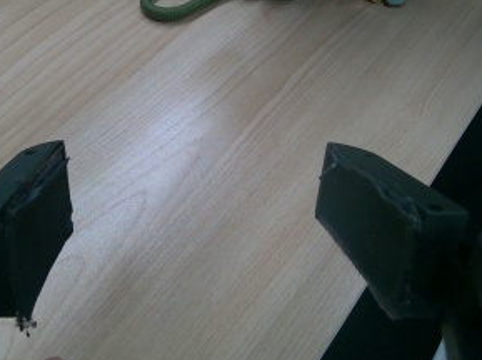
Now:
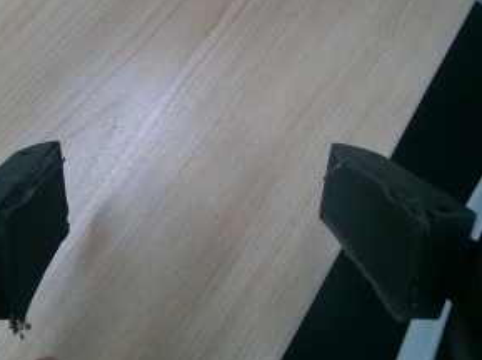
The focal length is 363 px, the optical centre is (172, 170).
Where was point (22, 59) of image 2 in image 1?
[130, 98]
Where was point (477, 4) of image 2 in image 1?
out of view
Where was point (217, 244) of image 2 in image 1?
[273, 257]
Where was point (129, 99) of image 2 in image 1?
[210, 137]
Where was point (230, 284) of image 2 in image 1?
[283, 290]
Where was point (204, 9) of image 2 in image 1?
[271, 76]
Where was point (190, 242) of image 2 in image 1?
[252, 253]
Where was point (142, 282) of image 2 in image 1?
[212, 279]
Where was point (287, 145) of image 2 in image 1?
hidden
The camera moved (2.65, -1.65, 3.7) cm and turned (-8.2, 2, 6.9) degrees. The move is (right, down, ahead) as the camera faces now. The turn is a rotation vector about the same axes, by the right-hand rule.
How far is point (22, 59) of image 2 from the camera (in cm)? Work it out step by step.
Same point in image 1: (130, 98)
Lens distortion: small
Corrected for the turn = (130, 98) rotated by (8.2, -2, -6.9) degrees = (103, 48)
Parallax in x = 103 - 22 = 81 px
Pixels from centre = 103 - 172 = -69 px
Depth = (focal length * move right - pixels from centre * move ahead) / parallax = (363 * 2.65 - (-69) * 3.7) / 81 = (961.95 - (-255.3)) / 81 = 1217.25 / 81 = 15.0 cm
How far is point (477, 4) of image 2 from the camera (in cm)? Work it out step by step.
Same point in image 1: out of view, so can't triangulate
Estimated depth ≈ 16.9 cm
